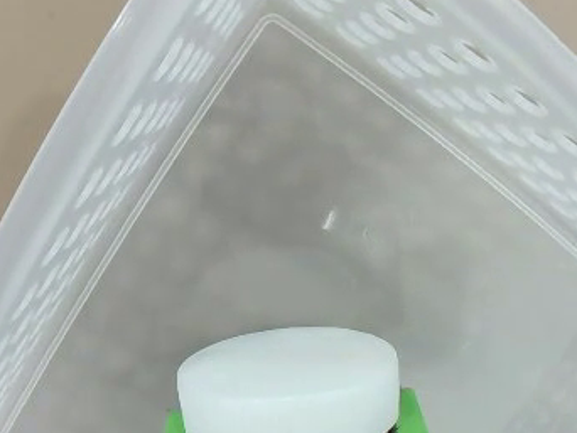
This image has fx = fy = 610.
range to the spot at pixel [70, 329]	0.165 meters.
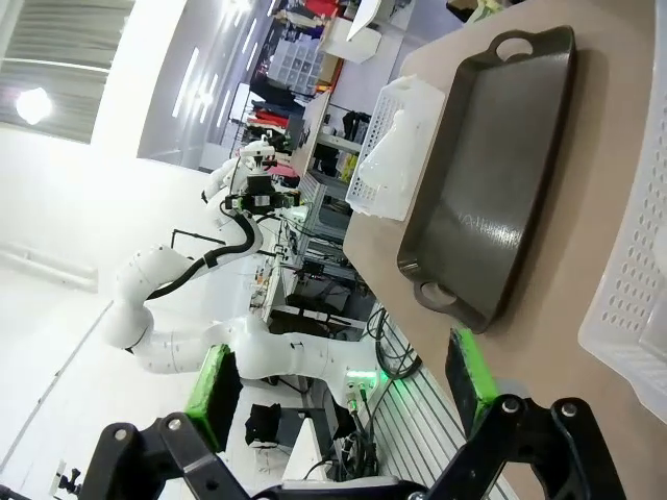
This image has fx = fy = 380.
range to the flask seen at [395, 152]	0.692 meters.
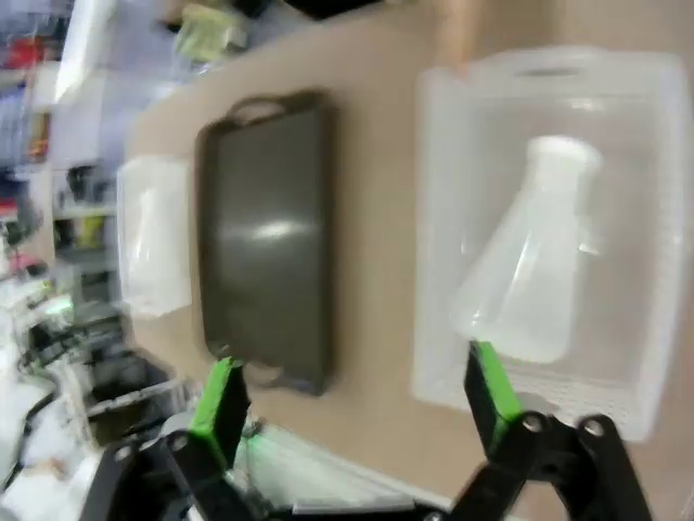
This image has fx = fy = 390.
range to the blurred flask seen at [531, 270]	0.336 meters.
